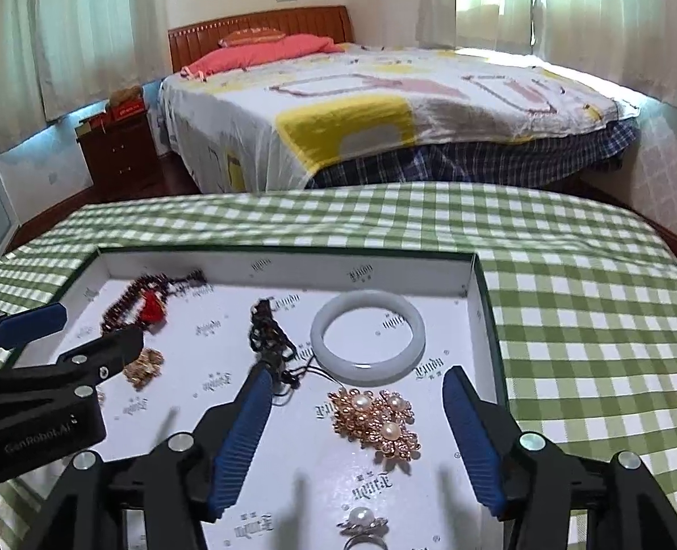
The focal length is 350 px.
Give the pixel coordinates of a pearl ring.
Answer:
(363, 536)

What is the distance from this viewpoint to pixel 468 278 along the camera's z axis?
0.731 ft

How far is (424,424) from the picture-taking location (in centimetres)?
16.3

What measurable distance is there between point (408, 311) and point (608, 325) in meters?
0.152

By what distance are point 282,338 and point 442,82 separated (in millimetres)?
726

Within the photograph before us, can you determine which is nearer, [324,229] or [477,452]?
[477,452]

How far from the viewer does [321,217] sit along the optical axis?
1.194 ft

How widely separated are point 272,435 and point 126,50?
8.029 ft

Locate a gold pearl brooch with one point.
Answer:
(378, 423)

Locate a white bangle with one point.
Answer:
(368, 337)

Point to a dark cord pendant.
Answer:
(271, 337)

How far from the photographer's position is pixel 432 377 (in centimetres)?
18.5

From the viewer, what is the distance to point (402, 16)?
1787mm

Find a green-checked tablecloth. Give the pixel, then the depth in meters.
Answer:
(614, 329), 0.192 meters

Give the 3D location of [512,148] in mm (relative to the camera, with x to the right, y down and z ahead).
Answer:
(369, -275, 651)

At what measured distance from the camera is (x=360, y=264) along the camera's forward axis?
0.234 metres

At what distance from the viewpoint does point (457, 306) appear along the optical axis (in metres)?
0.224

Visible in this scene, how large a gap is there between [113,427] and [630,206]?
1750 millimetres

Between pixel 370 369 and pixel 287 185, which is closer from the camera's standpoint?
pixel 370 369

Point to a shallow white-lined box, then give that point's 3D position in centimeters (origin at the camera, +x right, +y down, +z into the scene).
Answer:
(483, 313), at (8.2, 2.1, 18.5)

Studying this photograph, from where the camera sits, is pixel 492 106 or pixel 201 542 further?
pixel 492 106

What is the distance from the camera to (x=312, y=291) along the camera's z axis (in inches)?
9.77

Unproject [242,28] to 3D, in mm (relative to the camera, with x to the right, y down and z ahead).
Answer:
(-683, -1704, 1912)
